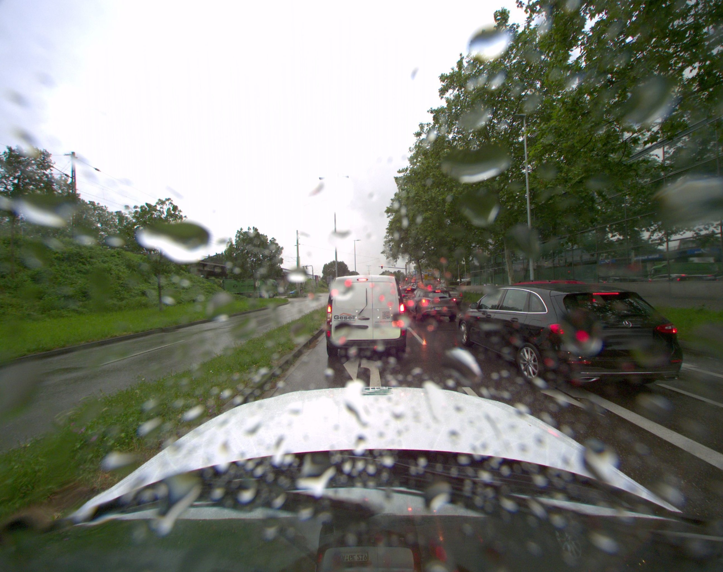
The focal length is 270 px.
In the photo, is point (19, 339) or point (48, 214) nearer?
point (19, 339)

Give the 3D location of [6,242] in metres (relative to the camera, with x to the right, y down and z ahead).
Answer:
(-24.88, -2.89, 18.72)

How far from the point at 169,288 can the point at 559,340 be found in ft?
97.2

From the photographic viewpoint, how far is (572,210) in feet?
47.3

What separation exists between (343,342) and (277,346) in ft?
5.38

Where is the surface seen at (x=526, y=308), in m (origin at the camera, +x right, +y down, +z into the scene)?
(2.64, 0.39, 4.48)

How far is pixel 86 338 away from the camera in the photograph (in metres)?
9.66

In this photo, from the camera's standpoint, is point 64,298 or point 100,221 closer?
point 64,298

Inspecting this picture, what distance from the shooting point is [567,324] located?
366cm

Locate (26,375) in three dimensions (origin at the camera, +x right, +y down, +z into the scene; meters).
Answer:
(-9.91, 2.61, 7.88)

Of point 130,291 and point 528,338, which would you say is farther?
point 130,291

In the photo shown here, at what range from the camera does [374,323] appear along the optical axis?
5573mm

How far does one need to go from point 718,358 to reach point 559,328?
526cm

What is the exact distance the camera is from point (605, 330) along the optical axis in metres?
3.54

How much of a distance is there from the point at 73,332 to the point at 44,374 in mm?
2336

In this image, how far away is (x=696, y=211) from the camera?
21.3 meters

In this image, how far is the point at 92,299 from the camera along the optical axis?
17817 mm

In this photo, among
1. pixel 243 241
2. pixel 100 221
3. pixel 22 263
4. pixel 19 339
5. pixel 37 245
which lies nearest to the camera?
pixel 19 339

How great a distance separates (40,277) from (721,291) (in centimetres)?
3872

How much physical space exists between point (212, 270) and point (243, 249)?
74.2 ft

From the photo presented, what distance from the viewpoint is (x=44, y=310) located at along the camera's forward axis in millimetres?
14156

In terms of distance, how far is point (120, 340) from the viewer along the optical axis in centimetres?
1034

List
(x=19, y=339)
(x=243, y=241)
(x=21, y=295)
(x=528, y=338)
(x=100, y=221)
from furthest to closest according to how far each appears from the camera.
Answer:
(x=100, y=221), (x=243, y=241), (x=21, y=295), (x=19, y=339), (x=528, y=338)
